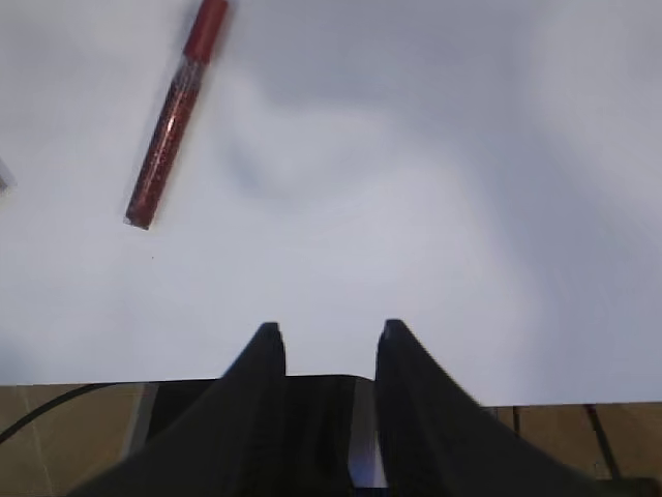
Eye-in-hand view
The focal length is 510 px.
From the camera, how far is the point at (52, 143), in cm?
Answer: 28.4 centimeters
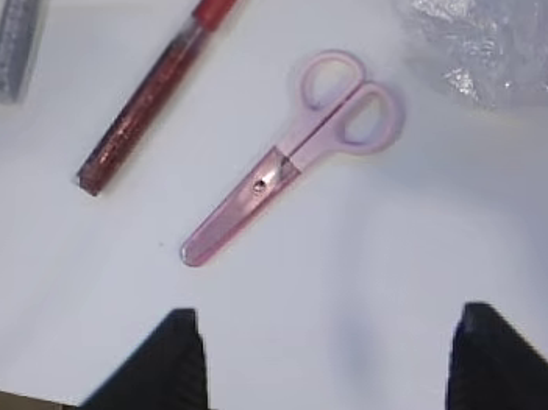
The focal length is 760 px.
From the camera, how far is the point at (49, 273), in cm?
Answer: 38.7 centimeters
